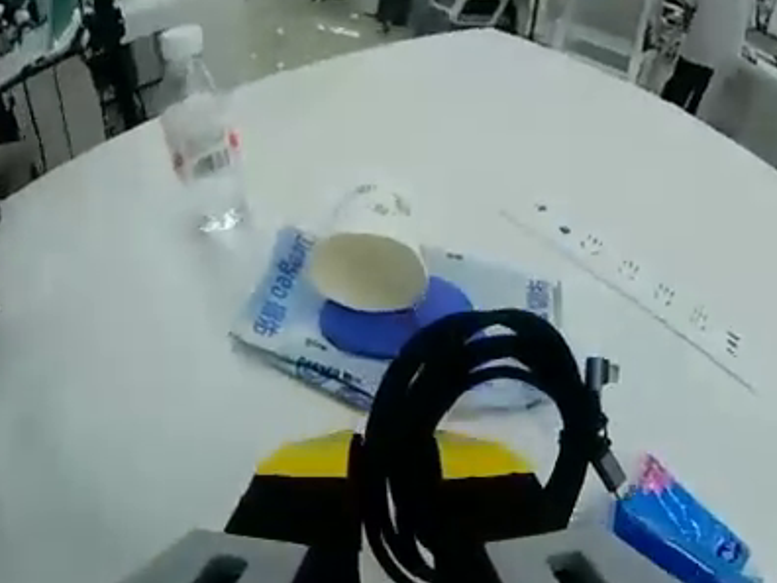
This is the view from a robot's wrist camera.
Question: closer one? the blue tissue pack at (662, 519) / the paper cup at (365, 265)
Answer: the blue tissue pack

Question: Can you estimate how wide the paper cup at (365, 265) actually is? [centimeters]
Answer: ~6 cm

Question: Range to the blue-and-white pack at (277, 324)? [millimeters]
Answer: ~277 mm

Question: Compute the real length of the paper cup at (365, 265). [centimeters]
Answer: ~9 cm

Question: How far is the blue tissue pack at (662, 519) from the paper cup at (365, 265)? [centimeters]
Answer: ~24 cm

